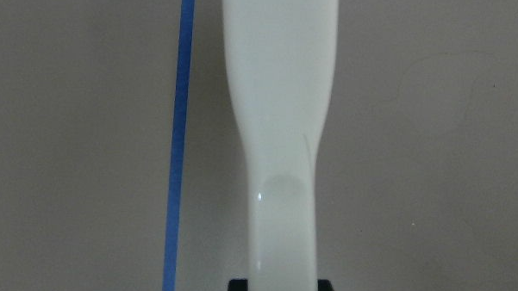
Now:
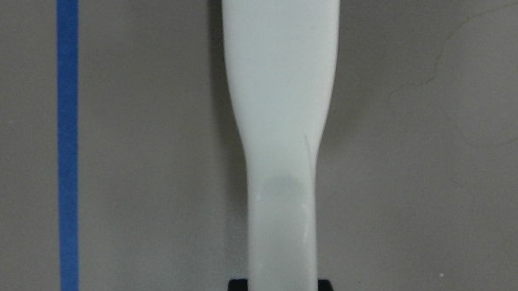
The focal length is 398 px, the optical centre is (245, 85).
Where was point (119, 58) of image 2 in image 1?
[213, 88]
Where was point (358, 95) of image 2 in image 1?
[354, 108]
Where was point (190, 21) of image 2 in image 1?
hidden
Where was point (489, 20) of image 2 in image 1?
[425, 63]
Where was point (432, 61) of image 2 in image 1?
[395, 87]
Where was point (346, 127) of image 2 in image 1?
[348, 128]
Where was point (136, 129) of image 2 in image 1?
[221, 132]
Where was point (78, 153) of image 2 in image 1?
[184, 148]
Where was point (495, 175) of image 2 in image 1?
[439, 156]
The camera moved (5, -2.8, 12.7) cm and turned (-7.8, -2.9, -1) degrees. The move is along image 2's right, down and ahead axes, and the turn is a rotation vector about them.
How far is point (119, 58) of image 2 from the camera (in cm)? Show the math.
In image 1: (213, 88)
Lens distortion: small
Without the rotation = (213, 88) rotated by (7.8, 2.9, 1) degrees = (233, 33)
Shift in x = 233 - 119 = 114 px
Pixels from centre = 233 - 245 = -12 px
Depth = (focal length × move right - pixels from centre × move ahead) / shift = (398 × 5 - (-12) × 12.7) / 114 = (1990 - (-152.4)) / 114 = 2142.4 / 114 = 18.8 cm
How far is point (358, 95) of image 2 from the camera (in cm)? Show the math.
In image 1: (354, 108)
Lens distortion: small
Without the rotation = (354, 108) rotated by (7.8, 2.9, 1) degrees = (376, 56)
Shift in y = 56 - 95 = -39 px
Pixels from centre = 56 - 85 = -29 px
Depth = (focal length × move down - pixels from centre × move ahead) / shift = (398 × (-2.8) - (-29) × 12.7) / (-39) = (-1114.4 - (-368.3)) / (-39) = -746.1 / (-39) = 19.1 cm
